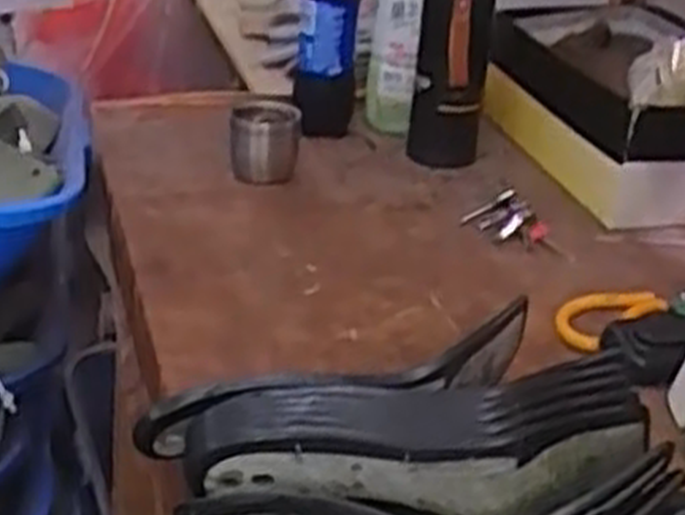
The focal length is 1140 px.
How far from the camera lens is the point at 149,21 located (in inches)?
63.95

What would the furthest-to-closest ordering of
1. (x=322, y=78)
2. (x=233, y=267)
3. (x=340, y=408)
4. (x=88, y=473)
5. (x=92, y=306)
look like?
(x=92, y=306), (x=88, y=473), (x=322, y=78), (x=233, y=267), (x=340, y=408)

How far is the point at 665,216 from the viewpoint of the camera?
3.199 feet

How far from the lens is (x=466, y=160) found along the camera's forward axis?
1078mm

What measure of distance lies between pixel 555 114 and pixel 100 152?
445 mm

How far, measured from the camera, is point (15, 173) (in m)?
1.026

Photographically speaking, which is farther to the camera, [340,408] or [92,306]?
[92,306]

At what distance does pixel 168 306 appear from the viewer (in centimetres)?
81.1

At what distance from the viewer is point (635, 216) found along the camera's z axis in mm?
973

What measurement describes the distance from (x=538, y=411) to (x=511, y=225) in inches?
14.54

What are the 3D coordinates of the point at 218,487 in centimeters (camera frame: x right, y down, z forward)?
(-6.4, 11.8, 59.1)

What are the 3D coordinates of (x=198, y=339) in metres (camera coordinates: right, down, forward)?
(-0.100, 0.057, 0.791)

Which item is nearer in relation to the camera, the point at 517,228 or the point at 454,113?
the point at 517,228

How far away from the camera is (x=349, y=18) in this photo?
104.3 centimetres

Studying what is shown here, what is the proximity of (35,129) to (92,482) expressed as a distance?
0.446 meters

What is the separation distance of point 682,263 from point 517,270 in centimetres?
15.6

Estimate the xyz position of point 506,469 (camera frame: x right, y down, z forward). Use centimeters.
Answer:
(7.9, 10.2, 55.7)

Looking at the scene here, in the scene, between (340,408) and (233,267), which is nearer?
(340,408)

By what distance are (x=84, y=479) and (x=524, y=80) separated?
0.698 metres

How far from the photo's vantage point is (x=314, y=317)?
813mm

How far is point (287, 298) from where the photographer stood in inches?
32.79

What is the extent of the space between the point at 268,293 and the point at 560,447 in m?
0.321

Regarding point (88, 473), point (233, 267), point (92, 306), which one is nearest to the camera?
point (233, 267)
